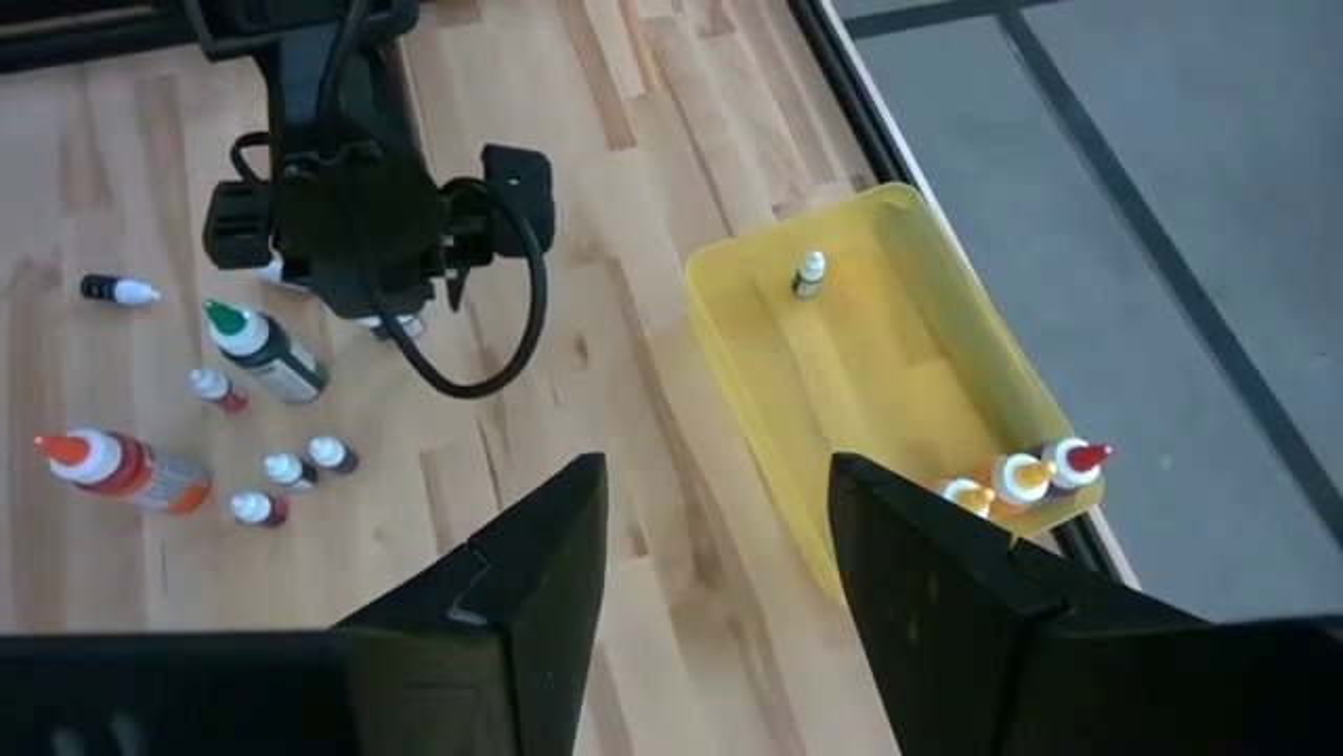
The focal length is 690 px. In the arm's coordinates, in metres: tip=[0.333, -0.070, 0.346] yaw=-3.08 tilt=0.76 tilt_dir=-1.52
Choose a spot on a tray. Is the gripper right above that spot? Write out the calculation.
Tray: at (884, 374)
Where the gripper would land: (674, 620)
Error right in the image ≈ 0.156 m
Error up in the image ≈ 0.174 m
Image right, in the arm's axes = (cos(yaw), sin(yaw)) = (cos(-3.08), sin(-3.08)) = (-0.998, -0.062)
Image up, in the arm's axes = (-sin(yaw), cos(yaw)) = (0.062, -0.998)
Move = error right × image right + error up × image up = 0.156 × (-0.998, -0.062) + 0.174 × (0.062, -0.998) = (-0.145, -0.183) m
Target = tip + move = (0.333, -0.070) + (-0.145, -0.183) = (0.188, -0.253) m
Distance to move = √((-0.145)² + (-0.183)²) = 0.233 m
Lined up (within 0.02 m)? 0.233 ≥ 0.02, so no
